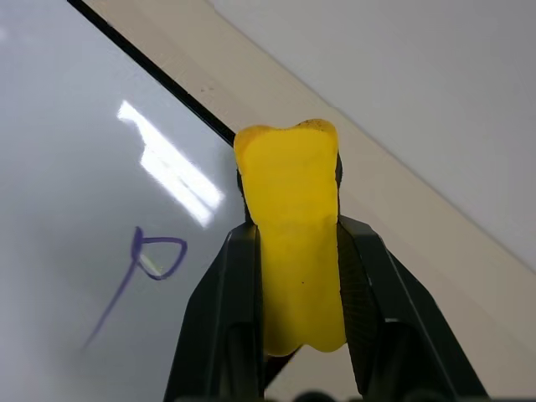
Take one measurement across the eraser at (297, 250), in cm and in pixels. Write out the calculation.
Real size ≈ 6.4 cm
Opposite edges: (284, 128), (307, 344)
Size in the image = √((307 - 284)² + (344 - 128)²) = 217 px
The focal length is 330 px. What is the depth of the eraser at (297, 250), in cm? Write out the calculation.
Depth = focal length × real size / size in the image = 330 × 6.4 / 217 = 9.7 cm
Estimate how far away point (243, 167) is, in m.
0.102
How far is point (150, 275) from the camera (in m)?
0.128
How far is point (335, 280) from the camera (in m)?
0.091
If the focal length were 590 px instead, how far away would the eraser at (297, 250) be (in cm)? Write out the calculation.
Depth = focal length × real size / size in the image = 590 × 6.4 / 217 = 17.4 cm
